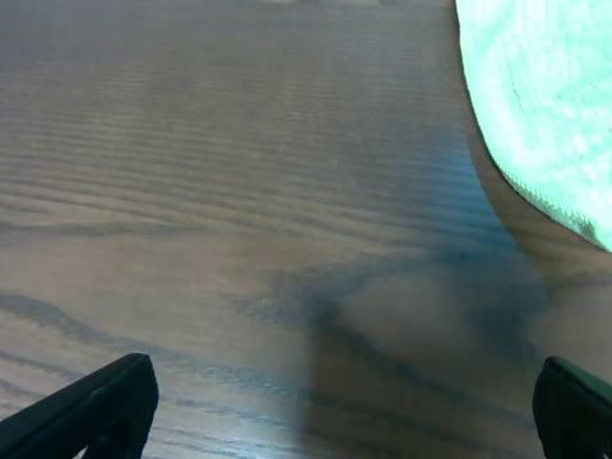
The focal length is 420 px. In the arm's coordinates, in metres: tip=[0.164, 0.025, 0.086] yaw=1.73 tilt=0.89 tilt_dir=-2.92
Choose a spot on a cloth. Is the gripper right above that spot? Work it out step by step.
Cloth: at (606, 80)
Where the gripper would land: (354, 399)
Offset right in the picture: about 0.147 m
Offset up in the picture: about 0.172 m
Picture right, in the arm's axes = (cos(yaw), sin(yaw)) = (cos(1.73), sin(1.73)) = (-0.159, 0.987)
Picture up, in the arm's axes = (-sin(yaw), cos(yaw)) = (-0.987, -0.159)
Move = offset right * picture right + offset up * picture up = 0.147 * (-0.159, 0.987) + 0.172 * (-0.987, -0.159) = (-0.193, 0.118) m
Target = tip + move = (0.164, 0.025) + (-0.193, 0.118) = (-0.029, 0.143) m
Length of the move = sqrt((-0.193)^2 + 0.118^2) = 0.226 m
Lined up (within 0.02 m)? 0.226 >= 0.02, so no
